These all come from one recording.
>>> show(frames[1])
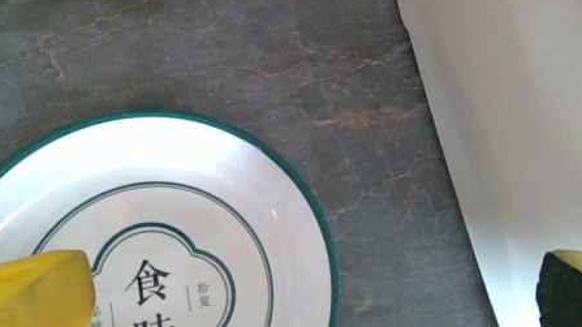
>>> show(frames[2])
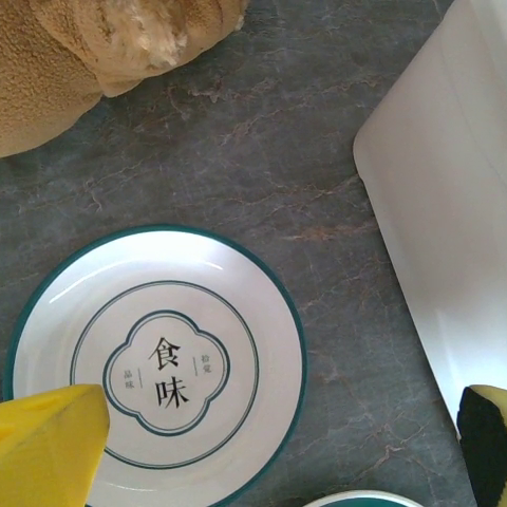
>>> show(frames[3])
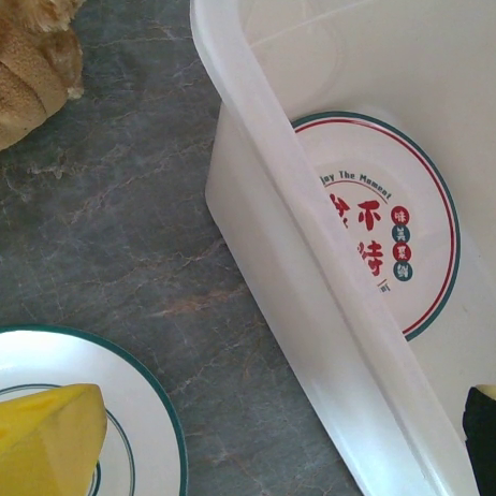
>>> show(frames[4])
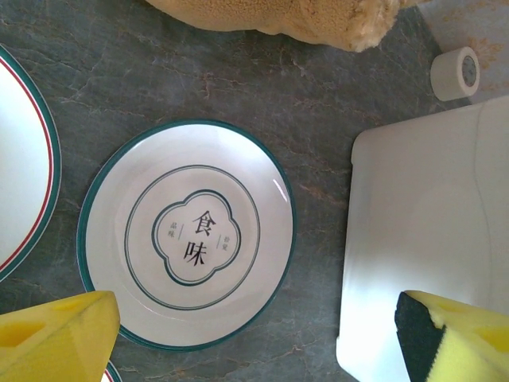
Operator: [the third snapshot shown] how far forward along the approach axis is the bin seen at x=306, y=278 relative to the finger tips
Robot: about 101 millimetres
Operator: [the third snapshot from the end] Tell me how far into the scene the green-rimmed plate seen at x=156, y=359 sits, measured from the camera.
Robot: about 265 millimetres
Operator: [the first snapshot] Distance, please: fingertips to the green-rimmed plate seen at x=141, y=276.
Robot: about 173 millimetres
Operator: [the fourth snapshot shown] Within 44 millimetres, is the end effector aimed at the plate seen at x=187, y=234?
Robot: nope
